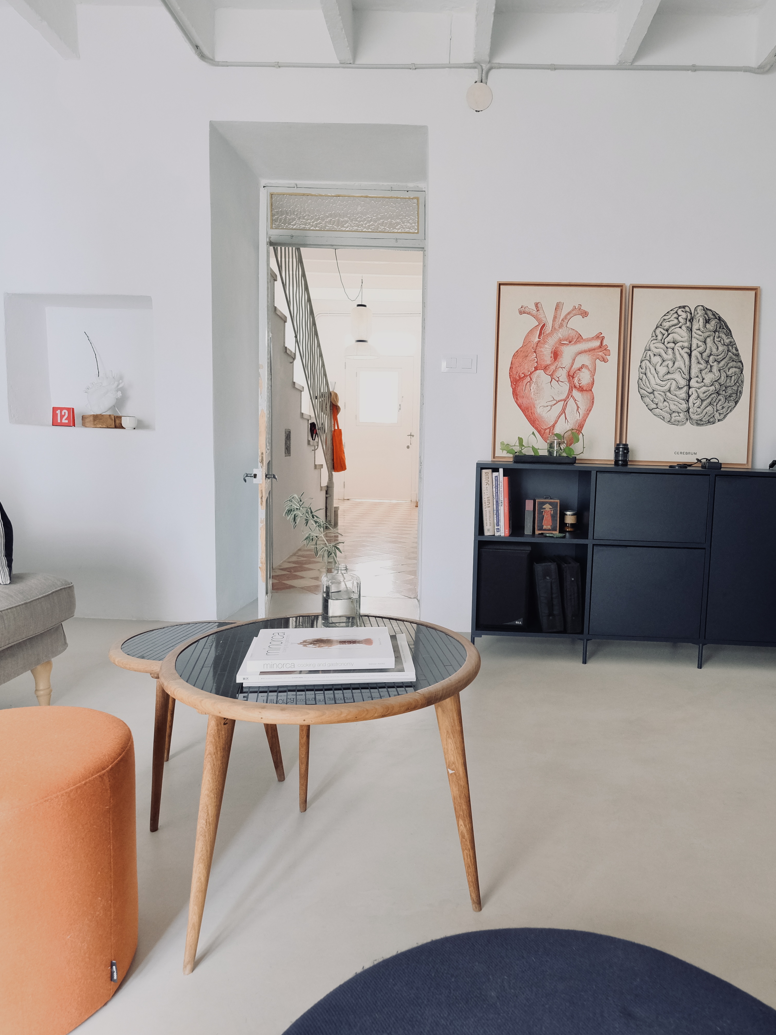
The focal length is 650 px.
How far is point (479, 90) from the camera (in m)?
2.723
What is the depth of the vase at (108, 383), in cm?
311.4
